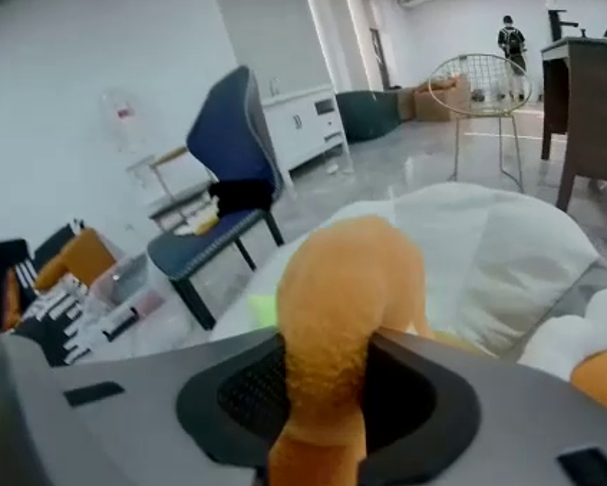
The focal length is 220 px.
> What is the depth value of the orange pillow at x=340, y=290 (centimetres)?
Close to 8.2 centimetres.
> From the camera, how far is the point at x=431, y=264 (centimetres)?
45.8 centimetres from the camera.
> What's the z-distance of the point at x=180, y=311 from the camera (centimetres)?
The point at x=180, y=311 sits about 91.8 centimetres away.
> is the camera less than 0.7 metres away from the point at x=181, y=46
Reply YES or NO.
NO
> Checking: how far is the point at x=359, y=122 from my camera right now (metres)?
Looks like 2.445 metres.
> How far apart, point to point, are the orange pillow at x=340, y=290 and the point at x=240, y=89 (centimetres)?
66.0 centimetres
